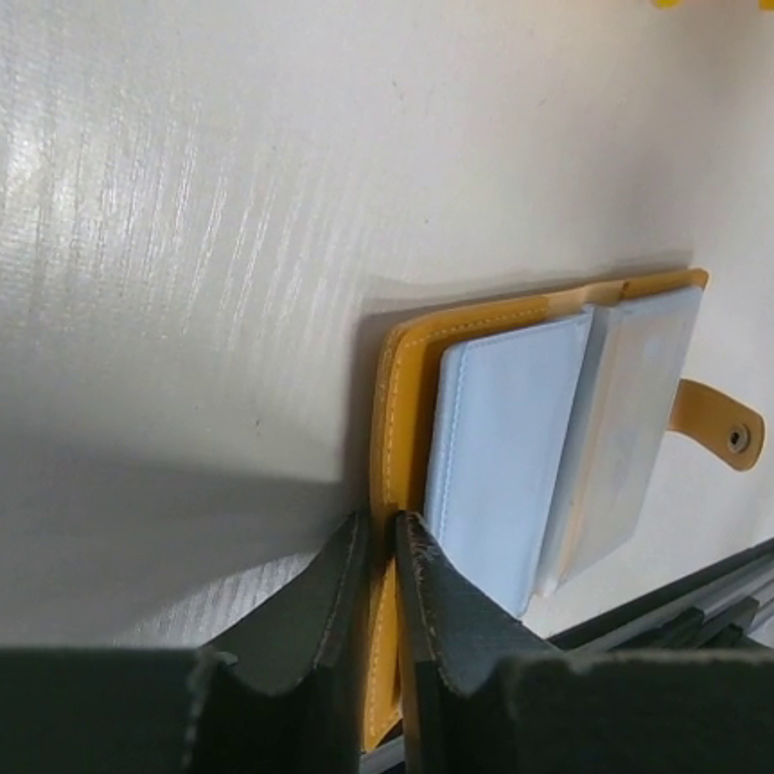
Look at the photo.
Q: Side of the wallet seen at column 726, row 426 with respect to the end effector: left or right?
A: Right.
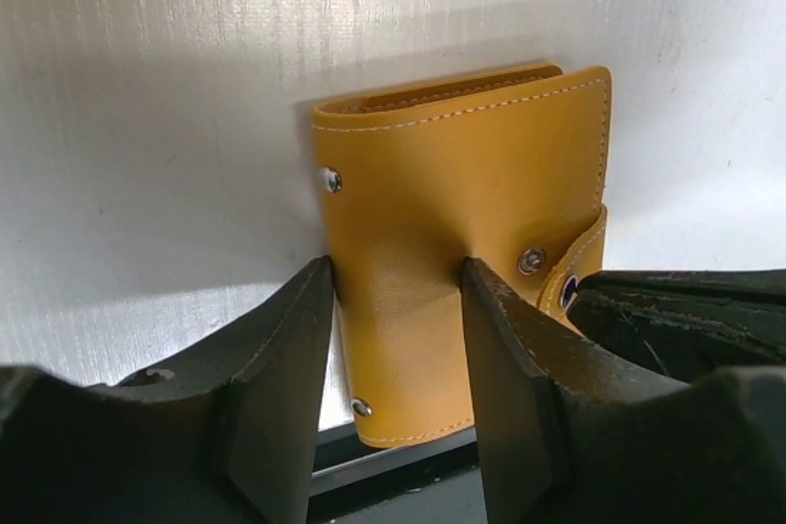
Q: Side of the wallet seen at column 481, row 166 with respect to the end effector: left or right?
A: Right.
